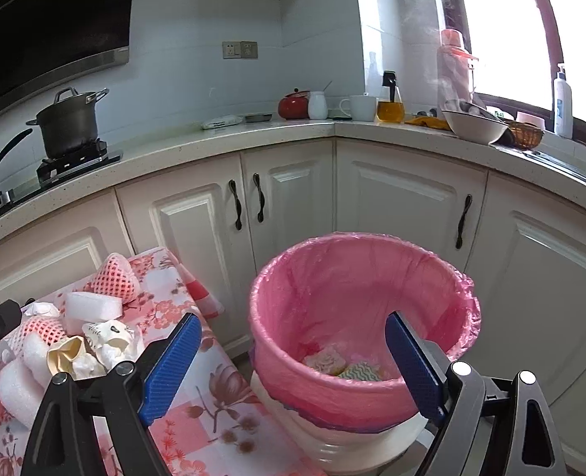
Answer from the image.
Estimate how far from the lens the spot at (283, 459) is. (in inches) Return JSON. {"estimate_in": 6.3}
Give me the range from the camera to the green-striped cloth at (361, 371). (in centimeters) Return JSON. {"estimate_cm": 33.0}
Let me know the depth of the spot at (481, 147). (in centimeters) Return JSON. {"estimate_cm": 36.3}
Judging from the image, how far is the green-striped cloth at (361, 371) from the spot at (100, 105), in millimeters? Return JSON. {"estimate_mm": 1168}
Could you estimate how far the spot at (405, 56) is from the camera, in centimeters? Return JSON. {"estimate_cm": 83.7}
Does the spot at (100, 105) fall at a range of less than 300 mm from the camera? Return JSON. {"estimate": false}
